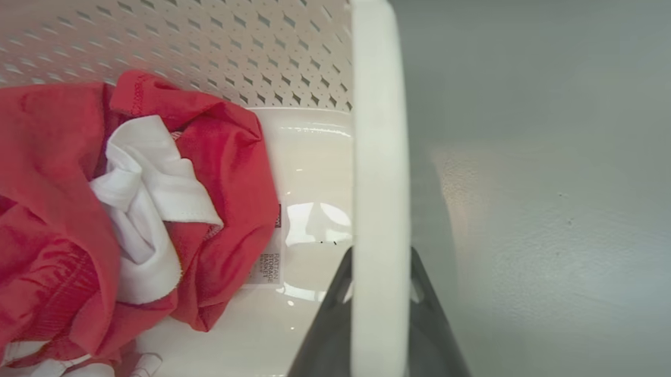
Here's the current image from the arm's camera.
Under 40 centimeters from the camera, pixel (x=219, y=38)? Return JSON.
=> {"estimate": true}
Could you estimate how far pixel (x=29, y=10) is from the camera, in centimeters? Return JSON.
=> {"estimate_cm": 19.3}
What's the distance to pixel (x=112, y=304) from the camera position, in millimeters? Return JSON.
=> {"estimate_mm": 171}
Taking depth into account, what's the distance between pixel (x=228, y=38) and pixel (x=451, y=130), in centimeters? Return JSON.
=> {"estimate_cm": 12.3}
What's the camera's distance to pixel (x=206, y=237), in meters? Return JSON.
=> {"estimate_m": 0.206}
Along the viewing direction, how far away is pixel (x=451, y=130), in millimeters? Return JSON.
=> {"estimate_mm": 218}
